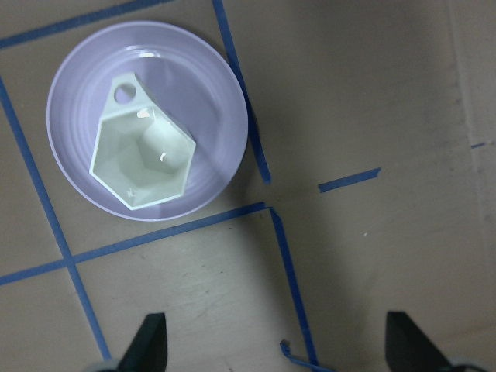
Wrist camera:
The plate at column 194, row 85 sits 0.282 m from the gripper's fingertips.
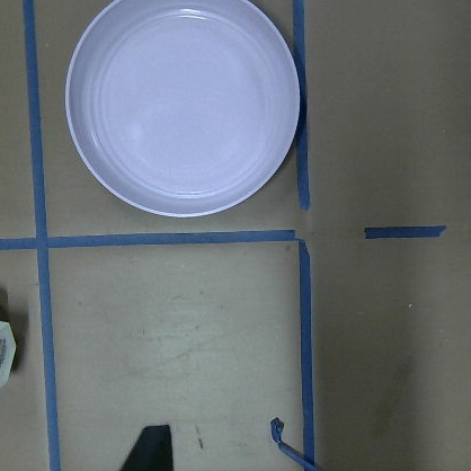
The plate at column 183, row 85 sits 0.380 m from the gripper's fingertips.
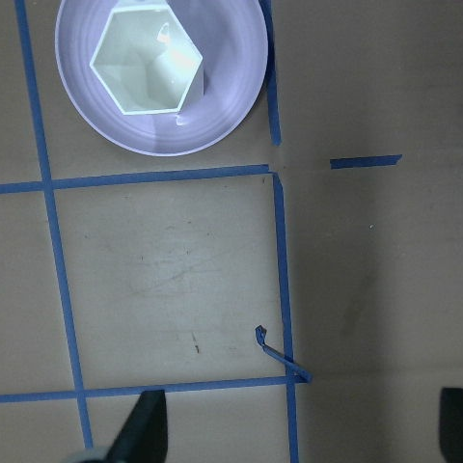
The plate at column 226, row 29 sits 0.380 m from the gripper's fingertips.
